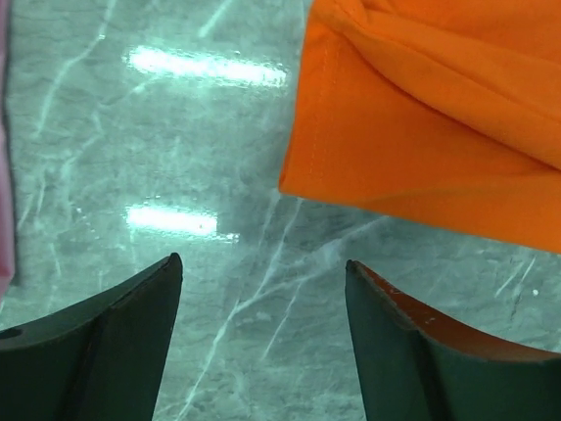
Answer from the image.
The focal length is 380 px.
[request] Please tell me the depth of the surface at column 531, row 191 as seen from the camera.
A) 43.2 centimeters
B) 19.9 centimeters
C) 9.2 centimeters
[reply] B
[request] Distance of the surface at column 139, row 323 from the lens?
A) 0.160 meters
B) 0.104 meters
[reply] B
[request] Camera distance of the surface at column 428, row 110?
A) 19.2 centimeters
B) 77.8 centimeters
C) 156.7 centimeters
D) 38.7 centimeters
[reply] A
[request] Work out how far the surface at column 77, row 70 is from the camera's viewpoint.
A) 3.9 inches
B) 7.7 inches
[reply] B
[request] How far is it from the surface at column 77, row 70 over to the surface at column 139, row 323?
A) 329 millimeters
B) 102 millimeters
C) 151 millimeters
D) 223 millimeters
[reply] C
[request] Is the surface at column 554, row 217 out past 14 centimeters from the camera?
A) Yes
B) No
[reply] A
